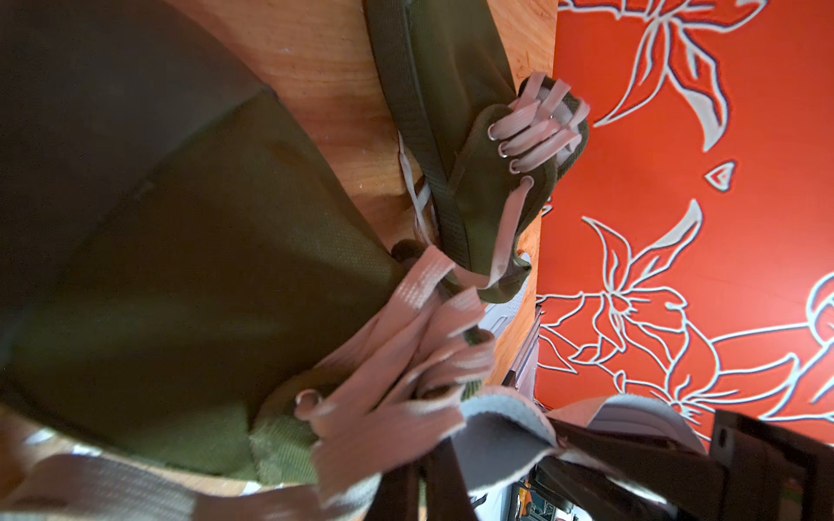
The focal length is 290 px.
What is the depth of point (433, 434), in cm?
7.8
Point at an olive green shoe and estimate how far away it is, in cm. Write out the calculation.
Position in the image: (493, 145)
Opposite edges: (416, 158), (576, 98)
Span in the image = sqrt((576 - 416)^2 + (158 - 98)^2) = 171 px
Actual span ≈ 10.7 cm
Depth = focal length * actual span / span in the image = 290 * 10.7 / 171 = 18.1 cm
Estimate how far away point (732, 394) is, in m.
0.543
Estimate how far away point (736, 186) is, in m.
0.463
